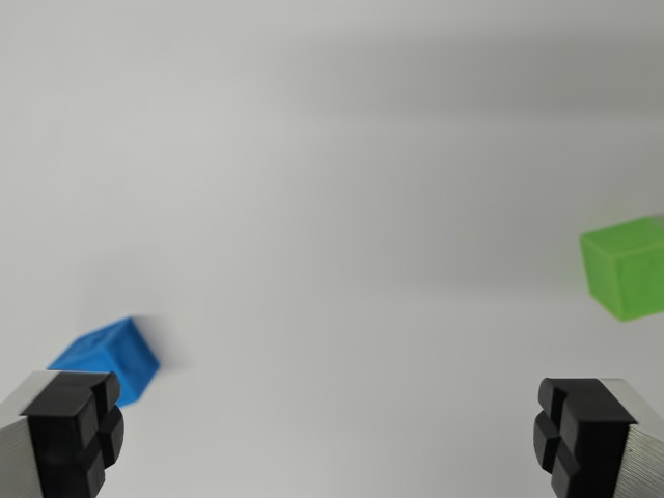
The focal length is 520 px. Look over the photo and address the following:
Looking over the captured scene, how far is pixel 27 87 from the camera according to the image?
1.287 feet

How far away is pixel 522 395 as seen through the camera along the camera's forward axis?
46.5 centimetres

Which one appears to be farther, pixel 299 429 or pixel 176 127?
pixel 299 429

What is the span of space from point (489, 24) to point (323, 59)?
4.72 inches

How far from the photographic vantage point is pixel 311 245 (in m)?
0.43

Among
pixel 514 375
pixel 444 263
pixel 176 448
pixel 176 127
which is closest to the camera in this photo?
pixel 176 127

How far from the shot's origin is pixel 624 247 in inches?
14.88

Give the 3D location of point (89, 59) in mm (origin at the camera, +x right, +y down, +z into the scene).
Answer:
(-182, -139, 386)

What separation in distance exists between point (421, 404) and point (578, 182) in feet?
0.75

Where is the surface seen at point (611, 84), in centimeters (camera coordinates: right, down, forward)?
(19.7, -12.1, 38.4)

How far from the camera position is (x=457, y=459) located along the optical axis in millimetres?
487

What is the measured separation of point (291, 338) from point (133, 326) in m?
0.13

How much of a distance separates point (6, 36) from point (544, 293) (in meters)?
0.46

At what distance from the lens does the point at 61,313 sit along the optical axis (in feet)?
1.47

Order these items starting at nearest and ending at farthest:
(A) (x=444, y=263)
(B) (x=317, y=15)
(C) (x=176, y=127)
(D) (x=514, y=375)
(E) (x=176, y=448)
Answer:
1. (B) (x=317, y=15)
2. (C) (x=176, y=127)
3. (A) (x=444, y=263)
4. (D) (x=514, y=375)
5. (E) (x=176, y=448)

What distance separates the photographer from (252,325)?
17.67 inches

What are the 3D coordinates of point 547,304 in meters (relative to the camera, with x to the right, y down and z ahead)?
(0.172, 0.045, 0.438)

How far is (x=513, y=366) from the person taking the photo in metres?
0.46

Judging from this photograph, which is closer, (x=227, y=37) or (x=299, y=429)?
(x=227, y=37)

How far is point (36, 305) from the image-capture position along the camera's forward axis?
1.466 ft

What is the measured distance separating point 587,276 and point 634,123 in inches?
4.78

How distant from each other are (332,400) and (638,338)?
266mm
